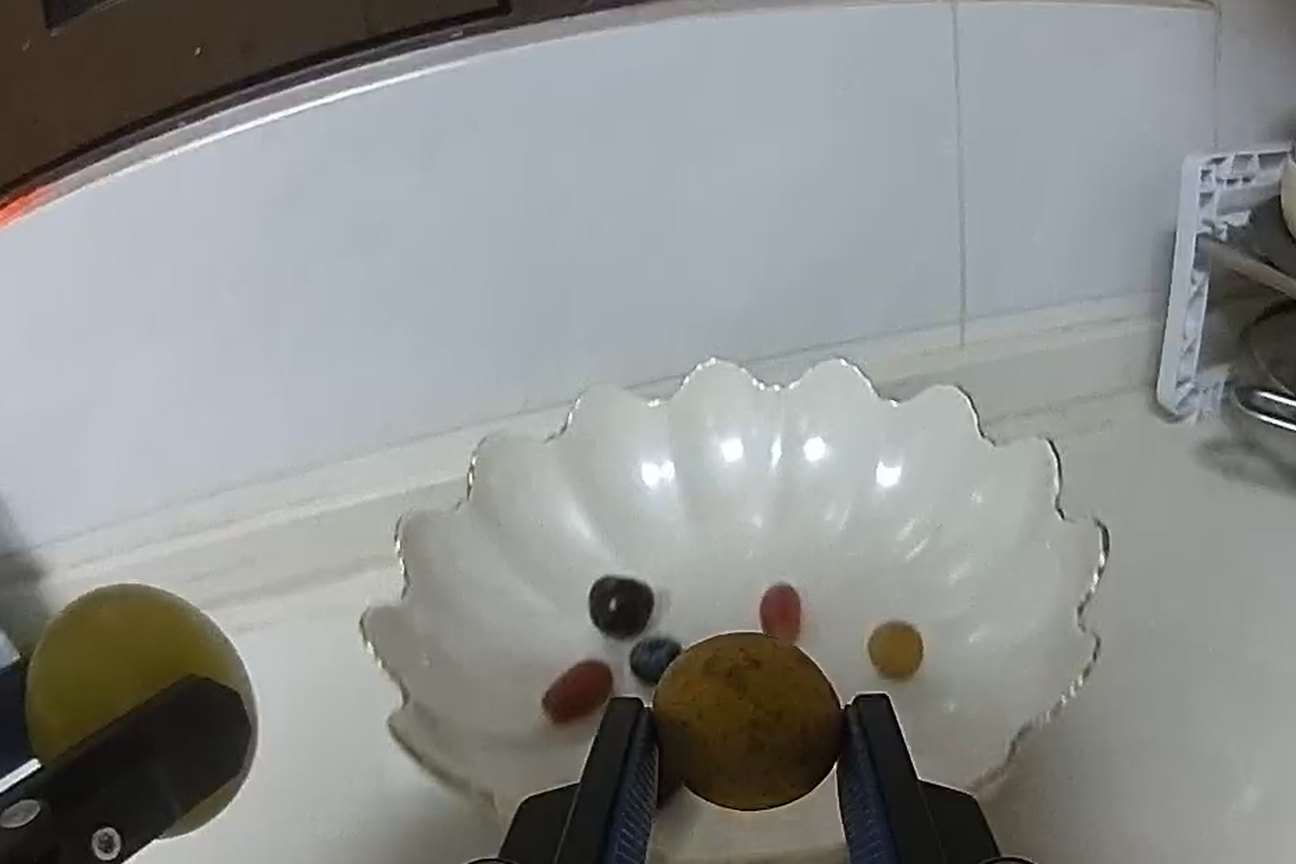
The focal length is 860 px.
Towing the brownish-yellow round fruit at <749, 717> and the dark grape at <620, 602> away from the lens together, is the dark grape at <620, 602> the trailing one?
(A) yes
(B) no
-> (B) no
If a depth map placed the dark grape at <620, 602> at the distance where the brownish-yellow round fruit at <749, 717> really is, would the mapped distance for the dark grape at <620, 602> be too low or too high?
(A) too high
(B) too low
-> (B) too low
